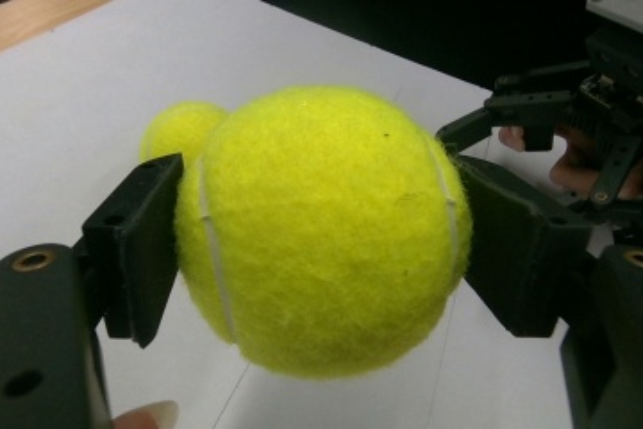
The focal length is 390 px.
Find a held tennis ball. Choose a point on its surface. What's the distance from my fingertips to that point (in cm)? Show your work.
Where the fingertips would meet: pixel (306, 197), depth ≈ 10.8 cm
Held tennis ball: pixel (325, 226), depth ≈ 7.6 cm
Ahead = object depth - fingertip depth = 7.6 - 10.8 = -3.2 cm
Right of the fingertips ≈ 0.2 cm
Down from the fingertips ≈ 0.7 cm
Straight-line distance = √(ahead² + right² + down²) = √((-3.2)² + 0.2² + 0.7²) = 3.3 cm
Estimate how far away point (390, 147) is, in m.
0.080
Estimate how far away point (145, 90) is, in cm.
31.7
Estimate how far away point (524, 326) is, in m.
0.084
